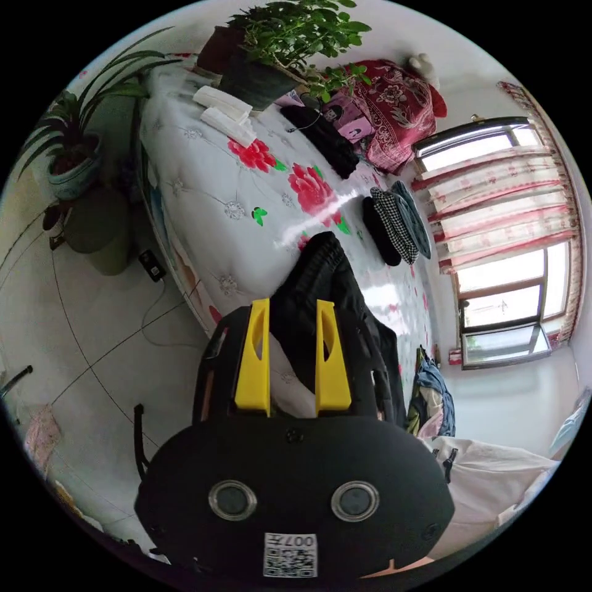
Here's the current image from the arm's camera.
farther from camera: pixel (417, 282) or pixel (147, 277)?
pixel (417, 282)

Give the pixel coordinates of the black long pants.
(327, 277)

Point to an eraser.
not in view

